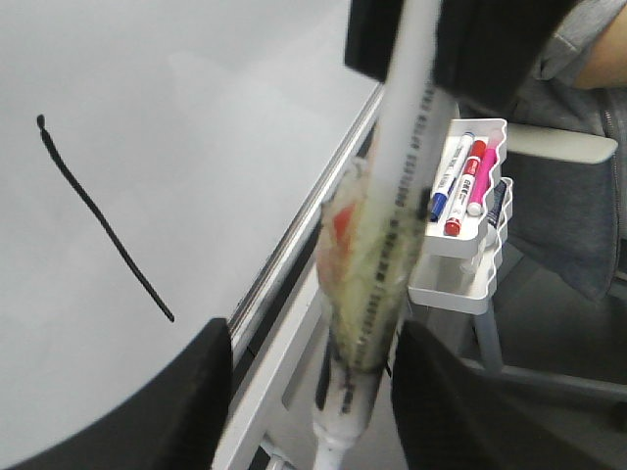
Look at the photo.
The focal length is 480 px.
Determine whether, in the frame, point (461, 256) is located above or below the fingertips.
Above
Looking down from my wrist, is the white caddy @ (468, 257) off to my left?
Nope
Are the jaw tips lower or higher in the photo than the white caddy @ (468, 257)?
Lower
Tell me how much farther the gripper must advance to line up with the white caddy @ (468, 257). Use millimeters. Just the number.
302
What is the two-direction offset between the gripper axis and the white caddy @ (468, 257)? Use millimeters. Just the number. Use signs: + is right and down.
[146, 119]
